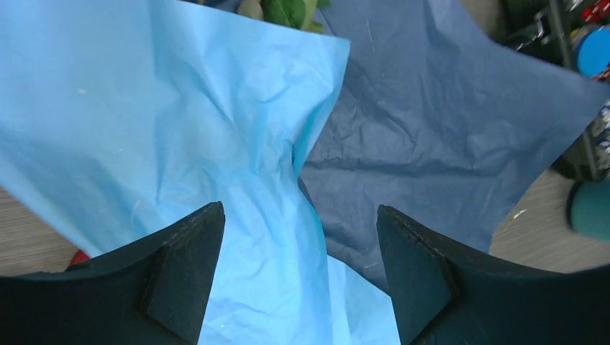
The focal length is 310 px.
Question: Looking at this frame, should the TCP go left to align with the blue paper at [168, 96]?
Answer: Yes.

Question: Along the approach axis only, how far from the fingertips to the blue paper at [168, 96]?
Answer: Around 0.090 metres.

